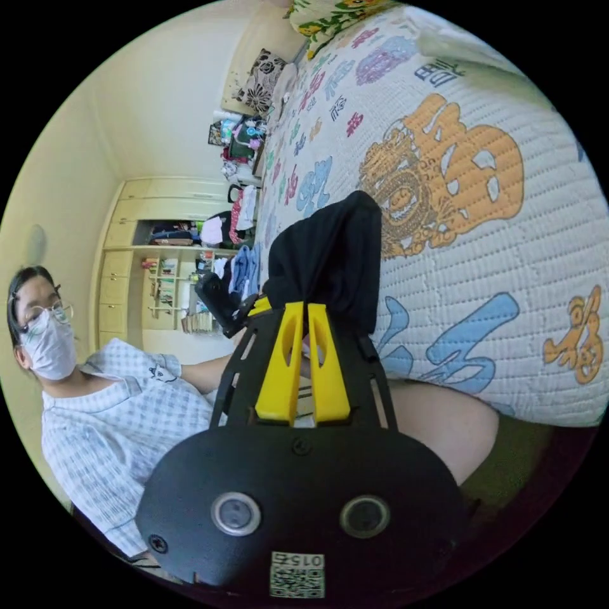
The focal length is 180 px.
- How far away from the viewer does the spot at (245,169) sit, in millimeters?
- 1708 millimeters
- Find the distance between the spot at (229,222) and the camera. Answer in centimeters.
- 180.9 centimeters
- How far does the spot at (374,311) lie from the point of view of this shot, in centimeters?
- 16.0 centimeters
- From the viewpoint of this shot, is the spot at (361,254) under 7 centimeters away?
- No
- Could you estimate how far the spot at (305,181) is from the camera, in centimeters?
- 32.8 centimeters
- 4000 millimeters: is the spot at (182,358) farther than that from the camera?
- No
